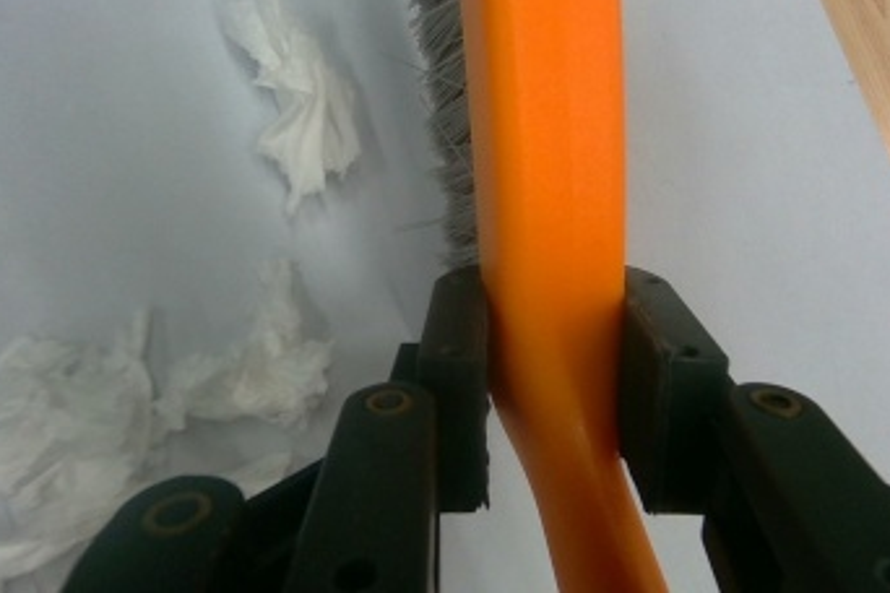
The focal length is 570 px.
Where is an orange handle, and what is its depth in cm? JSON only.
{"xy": [539, 14], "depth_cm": 8.1}
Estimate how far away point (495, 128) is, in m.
0.09
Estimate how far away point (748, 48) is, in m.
0.20
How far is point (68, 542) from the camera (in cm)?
13.2
